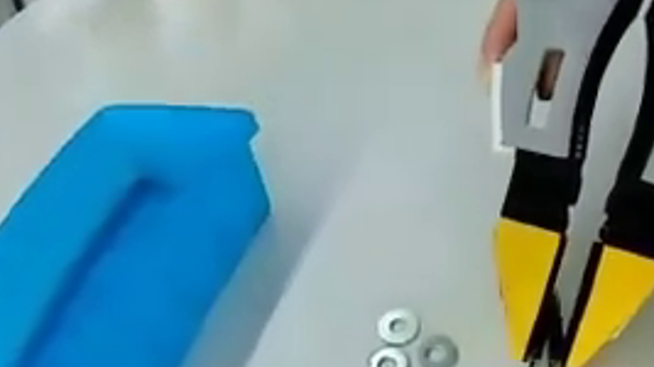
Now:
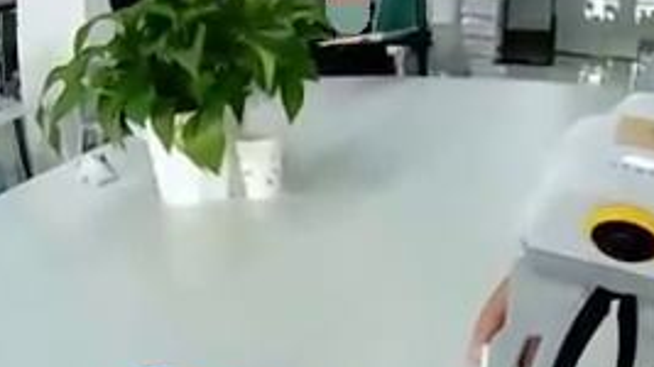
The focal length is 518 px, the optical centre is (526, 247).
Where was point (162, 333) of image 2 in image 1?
[138, 92]
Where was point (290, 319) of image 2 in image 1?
[269, 54]
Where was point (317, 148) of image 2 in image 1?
out of view
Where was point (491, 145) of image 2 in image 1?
out of view
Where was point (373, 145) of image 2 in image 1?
out of view
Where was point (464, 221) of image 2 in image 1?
out of view
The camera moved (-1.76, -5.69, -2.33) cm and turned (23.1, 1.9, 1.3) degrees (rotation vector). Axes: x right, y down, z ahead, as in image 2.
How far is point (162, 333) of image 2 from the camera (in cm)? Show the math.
In image 1: (138, 92)
Lens distortion: too large to triangulate
Depth by eye: about 34.4 cm
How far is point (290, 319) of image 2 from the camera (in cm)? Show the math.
In image 1: (269, 54)
Lens distortion: too large to triangulate
Depth by eye: about 38.5 cm
